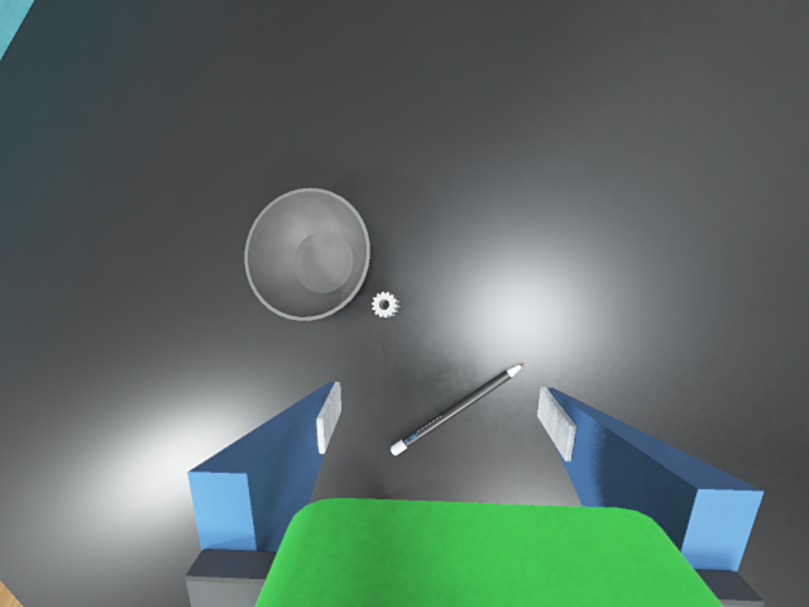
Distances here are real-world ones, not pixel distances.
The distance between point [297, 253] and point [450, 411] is 21.1 centimetres.
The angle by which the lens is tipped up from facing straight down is 10°.
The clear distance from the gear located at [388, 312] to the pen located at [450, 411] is 9.8 centimetres.
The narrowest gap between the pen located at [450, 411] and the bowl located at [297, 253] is 12.9 centimetres.
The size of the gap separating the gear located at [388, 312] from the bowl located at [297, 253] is 1.7 centimetres.
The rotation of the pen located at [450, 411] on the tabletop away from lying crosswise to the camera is 35°.
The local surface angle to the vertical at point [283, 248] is 44°.
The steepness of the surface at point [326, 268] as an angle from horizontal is 0°.
